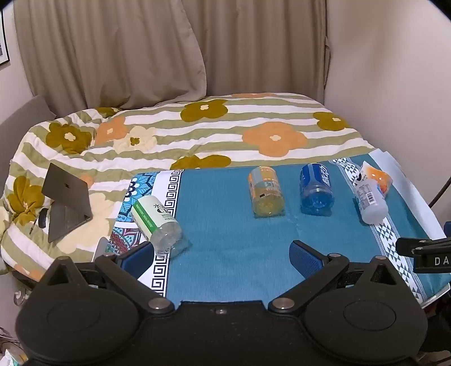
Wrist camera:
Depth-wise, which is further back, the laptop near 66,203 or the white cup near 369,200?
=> laptop
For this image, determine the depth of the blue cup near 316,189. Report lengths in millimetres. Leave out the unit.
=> 341
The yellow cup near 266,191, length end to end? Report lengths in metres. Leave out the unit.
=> 0.095
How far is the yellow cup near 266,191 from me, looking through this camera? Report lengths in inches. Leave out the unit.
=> 13.8
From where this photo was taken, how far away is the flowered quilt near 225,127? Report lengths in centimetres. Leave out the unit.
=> 96.6
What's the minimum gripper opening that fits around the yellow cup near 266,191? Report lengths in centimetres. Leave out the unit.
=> 5.3
